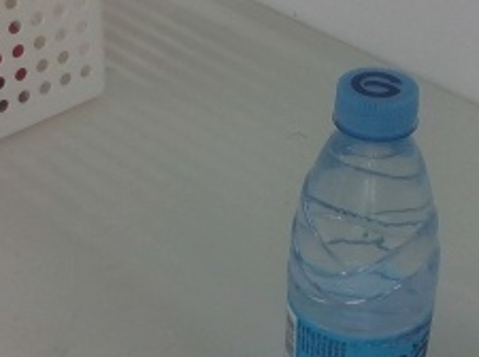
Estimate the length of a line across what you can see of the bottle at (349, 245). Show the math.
Real size ≈ 5.9 cm
Opposite edges: (293, 240), (439, 254)
Size in pixels = √((439 − 293)² + (254 − 240)²) = 147 px
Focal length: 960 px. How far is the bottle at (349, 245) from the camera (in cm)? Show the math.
Depth = focal length × real size / size in pixels = 960 × 5.9 / 147 = 38.5 cm
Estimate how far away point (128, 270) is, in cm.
51.0
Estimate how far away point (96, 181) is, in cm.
57.2
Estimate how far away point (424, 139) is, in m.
0.631
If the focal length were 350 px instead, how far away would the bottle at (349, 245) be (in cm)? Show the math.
Depth = focal length × real size / size in pixels = 350 × 5.9 / 147 = 14.0 cm
